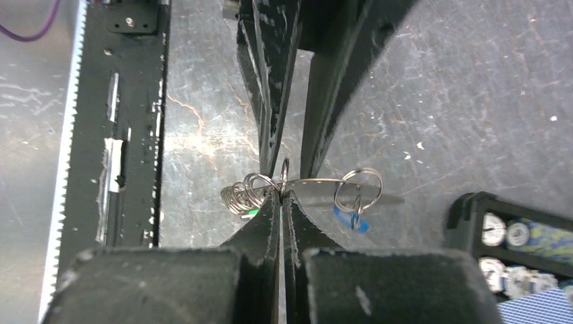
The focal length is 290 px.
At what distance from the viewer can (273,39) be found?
0.380 ft

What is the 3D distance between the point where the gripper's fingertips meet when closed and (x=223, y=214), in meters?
0.245

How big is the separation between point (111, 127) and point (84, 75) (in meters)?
0.087

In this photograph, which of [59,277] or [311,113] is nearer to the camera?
[311,113]

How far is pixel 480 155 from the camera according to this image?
15.80 inches

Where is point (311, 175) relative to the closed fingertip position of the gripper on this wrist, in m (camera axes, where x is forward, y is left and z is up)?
(0.008, -0.016, 0.010)

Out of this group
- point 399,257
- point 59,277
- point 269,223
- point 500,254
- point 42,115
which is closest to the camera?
point 399,257

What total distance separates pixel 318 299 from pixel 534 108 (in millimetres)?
532

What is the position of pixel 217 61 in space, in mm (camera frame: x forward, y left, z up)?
(415, 97, 144)

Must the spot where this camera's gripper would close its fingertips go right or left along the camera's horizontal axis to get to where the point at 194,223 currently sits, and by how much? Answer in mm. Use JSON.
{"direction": "left", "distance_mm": 115}

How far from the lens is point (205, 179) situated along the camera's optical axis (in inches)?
15.12

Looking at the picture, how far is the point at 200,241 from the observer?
0.370 m

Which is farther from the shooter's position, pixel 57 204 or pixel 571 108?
pixel 571 108

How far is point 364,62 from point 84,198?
393mm

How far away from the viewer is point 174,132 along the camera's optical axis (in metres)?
0.395

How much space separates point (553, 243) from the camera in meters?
0.310

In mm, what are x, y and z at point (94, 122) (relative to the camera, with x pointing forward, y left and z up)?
(390, 256, 55)

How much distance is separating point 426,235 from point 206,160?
0.306 metres

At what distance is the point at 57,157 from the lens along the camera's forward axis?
0.381 m

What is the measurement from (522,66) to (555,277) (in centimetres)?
29.3

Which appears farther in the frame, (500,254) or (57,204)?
(57,204)

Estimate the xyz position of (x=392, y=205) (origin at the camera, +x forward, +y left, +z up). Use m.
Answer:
(0.385, -0.141, -0.056)

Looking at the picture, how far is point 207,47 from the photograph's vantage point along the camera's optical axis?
0.419 m

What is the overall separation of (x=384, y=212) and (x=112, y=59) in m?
0.428

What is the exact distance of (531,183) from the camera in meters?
0.396

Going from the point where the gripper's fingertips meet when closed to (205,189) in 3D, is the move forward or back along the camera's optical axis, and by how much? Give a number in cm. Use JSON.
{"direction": "forward", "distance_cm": 23.2}

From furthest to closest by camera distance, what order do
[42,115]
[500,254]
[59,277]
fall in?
[42,115]
[59,277]
[500,254]
